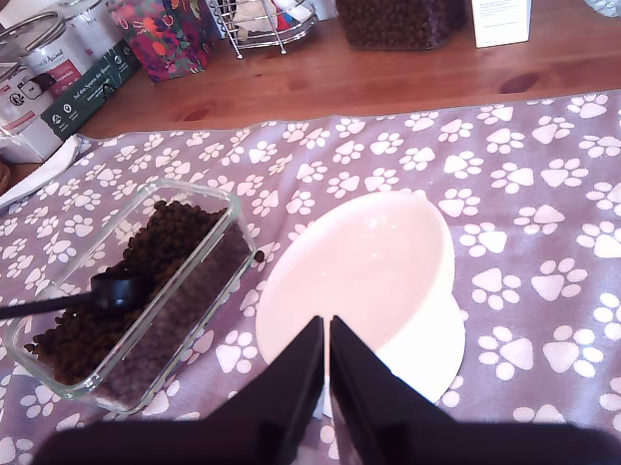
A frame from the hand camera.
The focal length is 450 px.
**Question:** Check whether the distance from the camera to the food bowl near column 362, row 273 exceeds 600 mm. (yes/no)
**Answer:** No

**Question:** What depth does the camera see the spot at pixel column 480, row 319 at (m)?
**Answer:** The camera is 0.288 m from the spot at pixel column 480, row 319.

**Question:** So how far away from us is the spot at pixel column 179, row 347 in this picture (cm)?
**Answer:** Roughly 34.6 cm.

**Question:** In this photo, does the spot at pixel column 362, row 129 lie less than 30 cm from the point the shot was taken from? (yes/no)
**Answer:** No

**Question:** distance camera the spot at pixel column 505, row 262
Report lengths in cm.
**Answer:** 30.9 cm or so.

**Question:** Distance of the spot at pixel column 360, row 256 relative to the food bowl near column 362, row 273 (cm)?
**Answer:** Straight line: 1.3 cm.

